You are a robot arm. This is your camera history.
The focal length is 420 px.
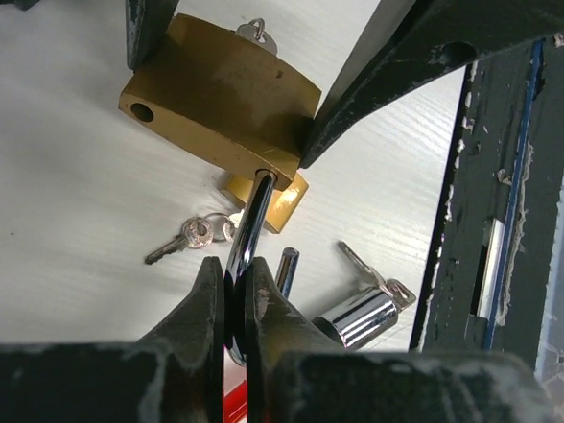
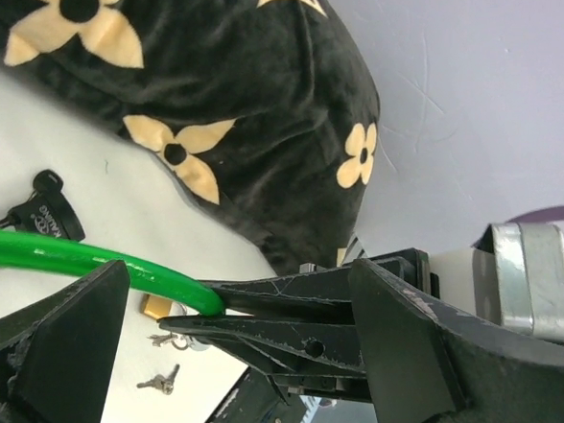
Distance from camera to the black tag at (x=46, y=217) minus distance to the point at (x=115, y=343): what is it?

9.1in

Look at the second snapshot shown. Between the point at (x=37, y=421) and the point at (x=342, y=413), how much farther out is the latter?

22.8in

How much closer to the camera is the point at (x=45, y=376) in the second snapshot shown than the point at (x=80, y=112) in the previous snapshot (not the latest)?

3.4in

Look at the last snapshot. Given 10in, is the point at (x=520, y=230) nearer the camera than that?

yep

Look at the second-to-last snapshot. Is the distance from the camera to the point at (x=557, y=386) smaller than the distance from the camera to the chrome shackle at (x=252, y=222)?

nope

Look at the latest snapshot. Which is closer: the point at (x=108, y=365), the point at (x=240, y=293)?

the point at (x=108, y=365)

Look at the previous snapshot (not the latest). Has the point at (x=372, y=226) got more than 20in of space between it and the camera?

nope

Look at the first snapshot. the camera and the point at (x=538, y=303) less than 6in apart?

nope

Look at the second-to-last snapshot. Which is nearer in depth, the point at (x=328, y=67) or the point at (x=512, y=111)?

the point at (x=328, y=67)

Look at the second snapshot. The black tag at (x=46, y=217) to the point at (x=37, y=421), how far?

13.0in

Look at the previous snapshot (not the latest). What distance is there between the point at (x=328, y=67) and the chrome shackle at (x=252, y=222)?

5.3in

